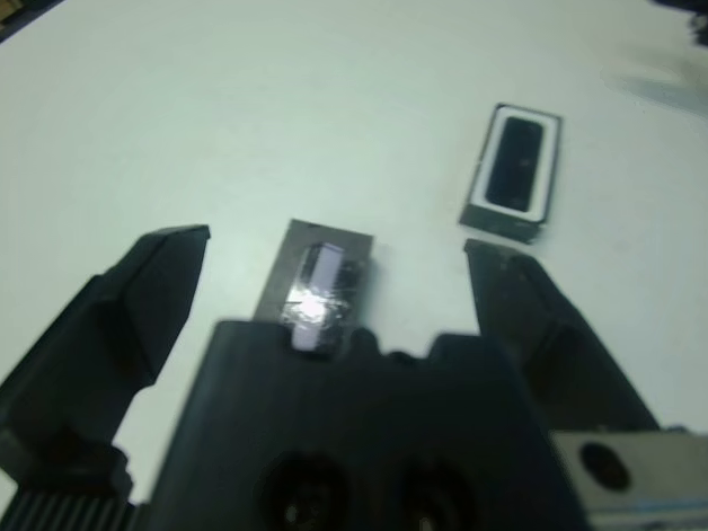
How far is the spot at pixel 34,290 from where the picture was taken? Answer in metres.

Maybe 0.199 m.

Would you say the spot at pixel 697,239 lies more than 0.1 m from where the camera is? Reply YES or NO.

YES

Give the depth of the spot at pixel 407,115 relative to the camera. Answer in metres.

Looks like 0.280 m.

